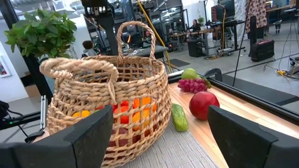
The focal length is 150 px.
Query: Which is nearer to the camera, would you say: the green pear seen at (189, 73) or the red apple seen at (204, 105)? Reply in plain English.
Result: Of the green pear seen at (189, 73) and the red apple seen at (204, 105), the one in front from the camera's view is the red apple.
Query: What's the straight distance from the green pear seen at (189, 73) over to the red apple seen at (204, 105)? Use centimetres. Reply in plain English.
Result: Measured in 3D, the distance from the green pear seen at (189, 73) to the red apple seen at (204, 105) is 28.1 centimetres.
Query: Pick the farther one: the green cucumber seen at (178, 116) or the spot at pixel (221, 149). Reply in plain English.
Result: Between the green cucumber seen at (178, 116) and the spot at pixel (221, 149), the one lying at greater depth is the green cucumber seen at (178, 116).
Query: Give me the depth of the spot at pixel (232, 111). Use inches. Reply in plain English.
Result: Looking through the camera, the spot at pixel (232, 111) is about 17.4 inches away.
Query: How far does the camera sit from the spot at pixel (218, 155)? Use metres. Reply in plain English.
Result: The estimated depth of the spot at pixel (218, 155) from the camera is 0.305 metres.
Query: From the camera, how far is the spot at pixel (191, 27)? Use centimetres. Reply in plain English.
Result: From where the picture was taken, the spot at pixel (191, 27) is about 491.3 centimetres away.
